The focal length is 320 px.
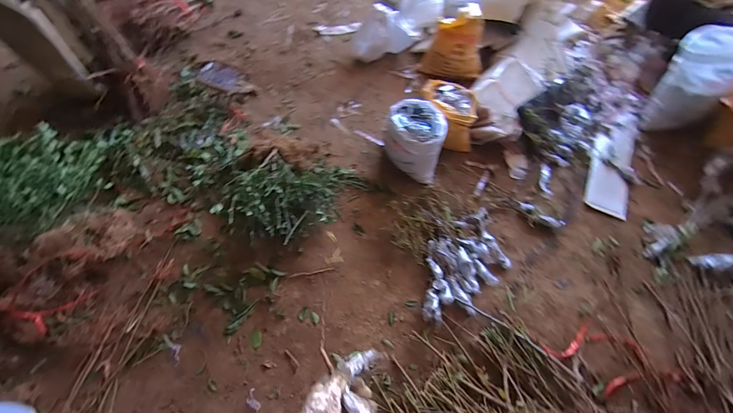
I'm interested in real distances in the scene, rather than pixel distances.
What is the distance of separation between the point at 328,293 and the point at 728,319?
1.54 m

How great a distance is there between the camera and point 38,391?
1.17 meters

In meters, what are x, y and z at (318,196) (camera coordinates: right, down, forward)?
(-0.216, -0.043, 1.413)

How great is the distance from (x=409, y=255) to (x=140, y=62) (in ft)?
5.67

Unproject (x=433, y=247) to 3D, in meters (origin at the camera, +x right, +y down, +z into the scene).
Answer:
(0.291, 0.177, 1.369)

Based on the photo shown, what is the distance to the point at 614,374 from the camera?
117.0 cm

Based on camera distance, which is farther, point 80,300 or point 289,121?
point 289,121

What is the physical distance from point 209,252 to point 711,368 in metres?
2.00

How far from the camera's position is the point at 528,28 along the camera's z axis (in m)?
1.84

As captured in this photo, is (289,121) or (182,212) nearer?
(182,212)

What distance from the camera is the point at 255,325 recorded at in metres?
1.30

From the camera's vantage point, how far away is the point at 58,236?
1.27 metres

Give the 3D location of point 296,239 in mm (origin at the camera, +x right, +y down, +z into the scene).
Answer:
(-312, 146, 1398)

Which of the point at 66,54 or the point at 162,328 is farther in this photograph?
the point at 66,54

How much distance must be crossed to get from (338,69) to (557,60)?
1.25 meters

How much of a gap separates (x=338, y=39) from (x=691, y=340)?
2298 mm

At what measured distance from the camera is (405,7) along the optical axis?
7.181ft

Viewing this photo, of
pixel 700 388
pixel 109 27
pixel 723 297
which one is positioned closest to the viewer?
pixel 700 388

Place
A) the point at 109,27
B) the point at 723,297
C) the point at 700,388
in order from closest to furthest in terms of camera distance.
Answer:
1. the point at 700,388
2. the point at 723,297
3. the point at 109,27

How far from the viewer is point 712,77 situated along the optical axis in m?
1.41

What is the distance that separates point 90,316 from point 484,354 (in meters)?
1.57

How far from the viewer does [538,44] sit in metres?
1.79

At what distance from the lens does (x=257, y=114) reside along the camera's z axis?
1886mm
